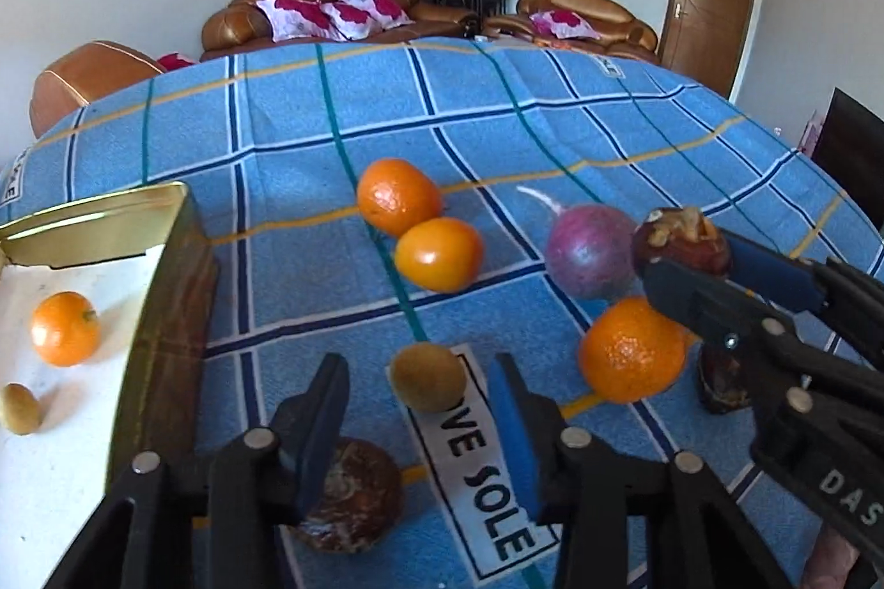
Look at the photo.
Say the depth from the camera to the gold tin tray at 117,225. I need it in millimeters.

174

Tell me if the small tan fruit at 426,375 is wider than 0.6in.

Yes.

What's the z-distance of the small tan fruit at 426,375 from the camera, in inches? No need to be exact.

5

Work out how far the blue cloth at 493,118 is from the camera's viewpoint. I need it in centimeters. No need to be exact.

30

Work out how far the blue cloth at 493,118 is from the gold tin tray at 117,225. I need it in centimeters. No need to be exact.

29

